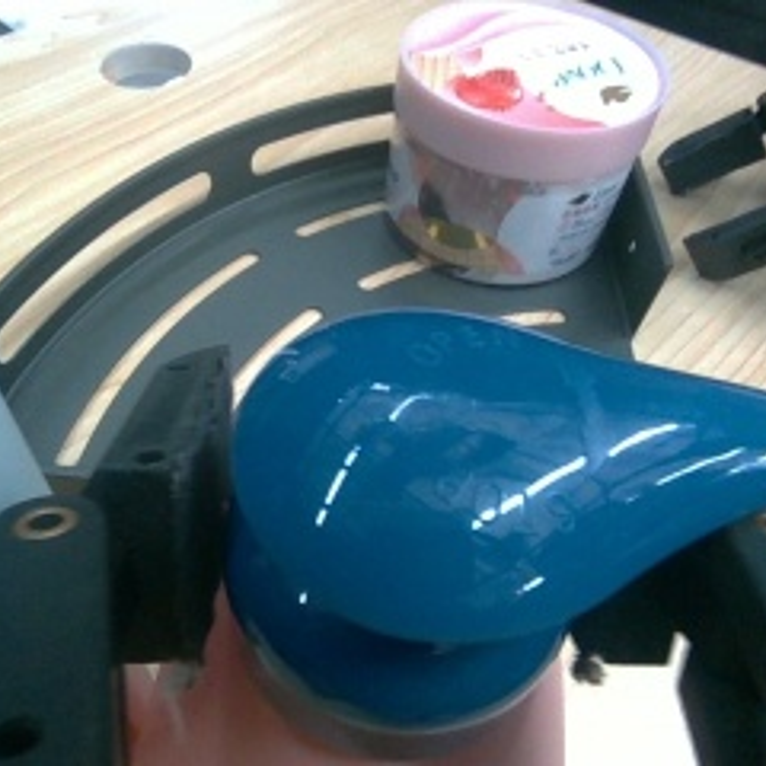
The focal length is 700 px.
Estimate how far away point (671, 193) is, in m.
0.322
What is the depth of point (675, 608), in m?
0.077
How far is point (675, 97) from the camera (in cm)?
37.5
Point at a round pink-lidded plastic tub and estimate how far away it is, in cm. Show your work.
Pixel: (531, 81)
Opposite edges: (398, 132), (637, 153)
Size in the image = sqrt((637 - 398)^2 + (153 - 132)^2) = 240 px
True size ≈ 8.3 cm
Distance = focal length * true size / size in the image = 700 * 8.3 / 240 = 24.2 cm
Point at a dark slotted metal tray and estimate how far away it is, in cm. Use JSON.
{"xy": [266, 253], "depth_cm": 28.5}
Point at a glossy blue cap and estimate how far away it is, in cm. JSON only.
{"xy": [480, 467], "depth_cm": 6.7}
